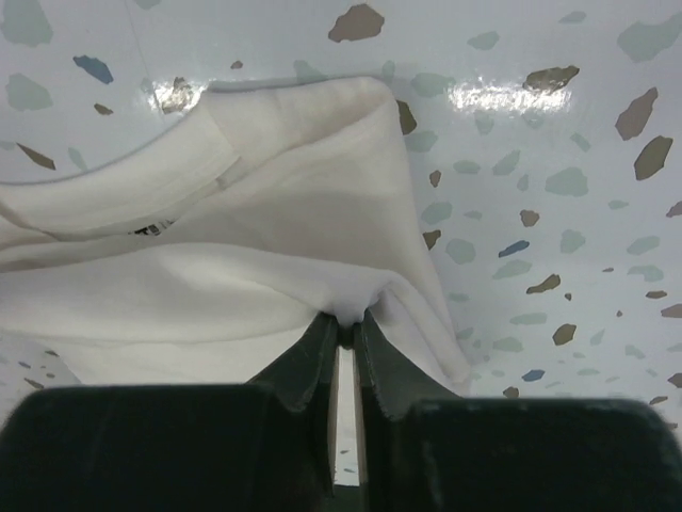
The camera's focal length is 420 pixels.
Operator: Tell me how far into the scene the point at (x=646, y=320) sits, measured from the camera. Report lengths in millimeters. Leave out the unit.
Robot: 242
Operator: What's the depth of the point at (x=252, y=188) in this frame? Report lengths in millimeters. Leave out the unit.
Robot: 199
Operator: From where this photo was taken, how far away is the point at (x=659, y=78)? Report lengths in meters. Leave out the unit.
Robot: 0.156
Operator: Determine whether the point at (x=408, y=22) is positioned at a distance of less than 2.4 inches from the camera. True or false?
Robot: false
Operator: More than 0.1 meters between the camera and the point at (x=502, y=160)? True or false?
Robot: true
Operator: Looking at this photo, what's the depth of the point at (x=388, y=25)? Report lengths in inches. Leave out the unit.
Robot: 6.0
